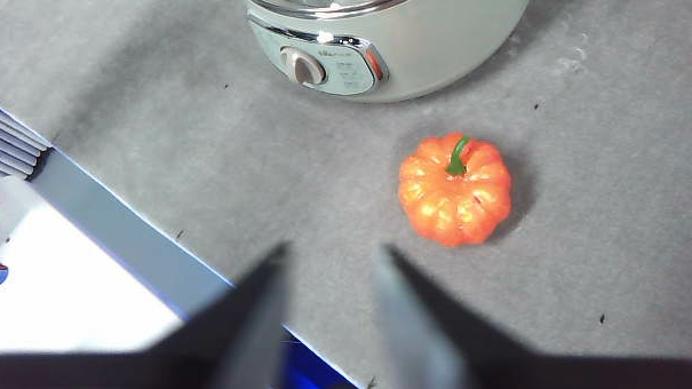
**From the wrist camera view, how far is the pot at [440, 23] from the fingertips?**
Around 0.263 m to the pot.

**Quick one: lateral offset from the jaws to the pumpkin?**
It's 0.083 m to the right.

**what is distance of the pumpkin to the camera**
I'd say 0.353 m.

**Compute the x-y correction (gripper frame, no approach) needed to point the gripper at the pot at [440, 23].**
Move the gripper 0.074 m to the right and 0.027 m up.

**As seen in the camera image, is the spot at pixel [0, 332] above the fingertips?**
No.

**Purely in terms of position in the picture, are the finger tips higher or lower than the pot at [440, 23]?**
The finger tips are lower in the picture.

